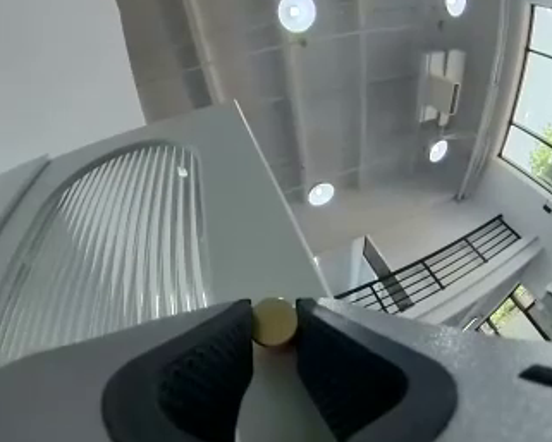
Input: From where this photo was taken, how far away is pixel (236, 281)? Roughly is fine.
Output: about 15cm
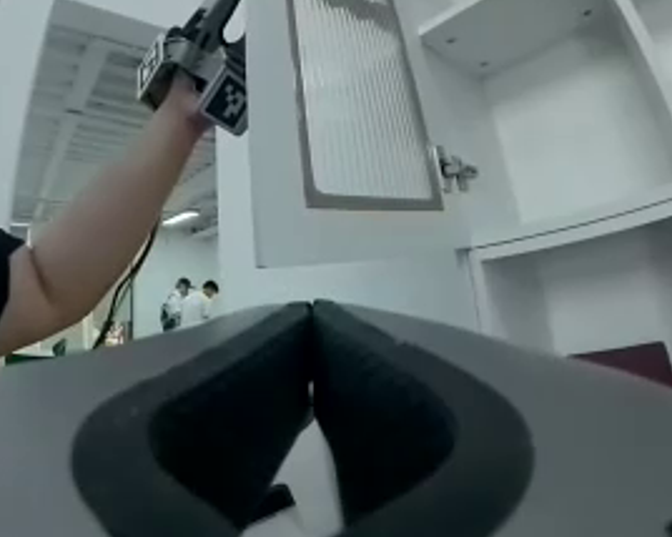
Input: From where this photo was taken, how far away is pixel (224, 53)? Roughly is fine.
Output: about 31cm
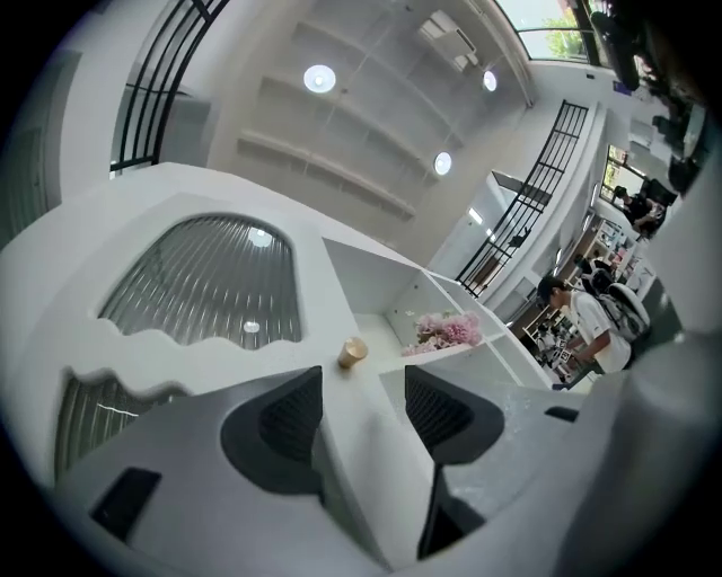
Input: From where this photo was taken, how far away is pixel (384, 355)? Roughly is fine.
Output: about 52cm
